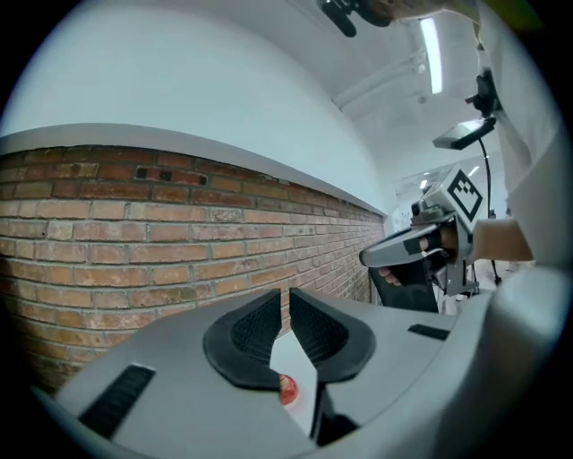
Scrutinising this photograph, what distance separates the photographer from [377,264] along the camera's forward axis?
14.9cm

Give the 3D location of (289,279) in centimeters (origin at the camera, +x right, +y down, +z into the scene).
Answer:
(1.8, 22.9, 56.8)

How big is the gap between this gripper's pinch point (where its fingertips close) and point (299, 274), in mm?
534

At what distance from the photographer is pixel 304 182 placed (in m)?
0.629

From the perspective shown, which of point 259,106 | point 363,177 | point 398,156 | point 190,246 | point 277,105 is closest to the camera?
point 190,246

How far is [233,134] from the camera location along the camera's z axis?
328 mm

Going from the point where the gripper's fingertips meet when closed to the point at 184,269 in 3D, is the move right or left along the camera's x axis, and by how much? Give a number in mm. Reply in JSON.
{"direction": "left", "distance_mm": 293}

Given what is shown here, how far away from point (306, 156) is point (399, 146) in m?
3.098

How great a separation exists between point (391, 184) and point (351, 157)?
1.973m

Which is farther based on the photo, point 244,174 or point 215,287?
point 244,174

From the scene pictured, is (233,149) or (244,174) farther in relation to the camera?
(244,174)

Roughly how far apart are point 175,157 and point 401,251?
0.579 meters

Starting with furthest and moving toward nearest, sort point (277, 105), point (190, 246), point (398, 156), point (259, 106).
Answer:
point (398, 156)
point (277, 105)
point (259, 106)
point (190, 246)

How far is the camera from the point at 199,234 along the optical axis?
0.365 m

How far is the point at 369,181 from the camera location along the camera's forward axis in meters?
1.419

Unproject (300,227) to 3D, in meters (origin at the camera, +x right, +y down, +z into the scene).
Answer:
(0.074, 0.001, 0.668)

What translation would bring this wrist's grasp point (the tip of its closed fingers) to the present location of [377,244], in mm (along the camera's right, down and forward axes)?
(114, -30, 49)

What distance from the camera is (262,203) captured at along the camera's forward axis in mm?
537

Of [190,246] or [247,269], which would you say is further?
[247,269]

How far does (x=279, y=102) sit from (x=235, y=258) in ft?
2.335

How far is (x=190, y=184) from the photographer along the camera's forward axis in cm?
36.0

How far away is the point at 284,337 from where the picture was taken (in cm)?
46.8

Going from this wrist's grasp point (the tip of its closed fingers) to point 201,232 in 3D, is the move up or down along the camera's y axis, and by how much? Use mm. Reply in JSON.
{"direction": "up", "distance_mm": 36}

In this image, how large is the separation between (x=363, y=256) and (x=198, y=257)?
0.409m

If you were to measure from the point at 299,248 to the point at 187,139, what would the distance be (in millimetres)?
591

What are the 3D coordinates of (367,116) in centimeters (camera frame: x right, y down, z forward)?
(145.8, -195.9, 178.1)

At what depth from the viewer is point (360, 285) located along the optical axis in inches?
43.75
